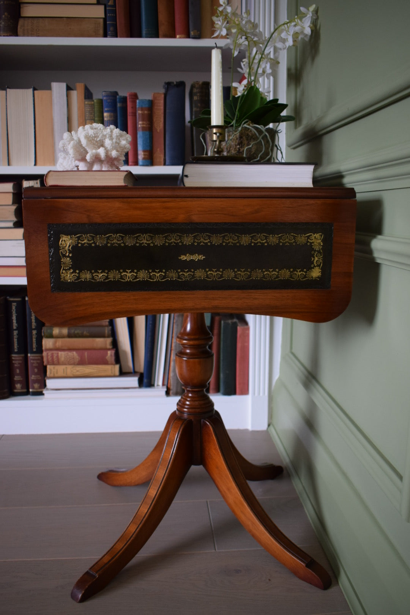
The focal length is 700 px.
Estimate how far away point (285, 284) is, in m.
1.22
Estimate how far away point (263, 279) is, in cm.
121.3
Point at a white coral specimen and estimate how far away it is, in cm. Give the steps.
Location: (93, 149)
Edges: (59, 154), (129, 142)
Apparent size = √((129 − 59)² + (154 − 142)²) = 71 px
True size ≈ 13.5 cm
Distance from the camera = focal length × true size ÷ apparent size = 700 × 13.5 ÷ 71 = 133.1 cm
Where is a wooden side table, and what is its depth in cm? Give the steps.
Location: (191, 283)
Edges: (182, 187), (275, 556)
Apparent size = √((275 − 182)² + (556 − 187)²) = 381 px
True size ≈ 65.5 cm
Distance from the camera = focal length × true size ÷ apparent size = 700 × 65.5 ÷ 381 = 120.3 cm
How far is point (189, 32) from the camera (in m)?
1.81
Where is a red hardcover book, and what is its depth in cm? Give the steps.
Location: (17, 344)
Edges: (16, 296), (18, 394)
Apparent size = √((18 − 16)² + (394 − 296)²) = 98 px
True size ≈ 27.1 cm
Distance from the camera = focal length × true size ÷ apparent size = 700 × 27.1 ÷ 98 = 193.6 cm
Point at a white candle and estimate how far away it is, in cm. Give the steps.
Location: (216, 89)
Edges: (216, 48), (217, 125)
Apparent size = √((217 − 216)² + (125 − 48)²) = 77 px
True size ≈ 14.4 cm
Distance from the camera = focal length × true size ÷ apparent size = 700 × 14.4 ÷ 77 = 130.9 cm
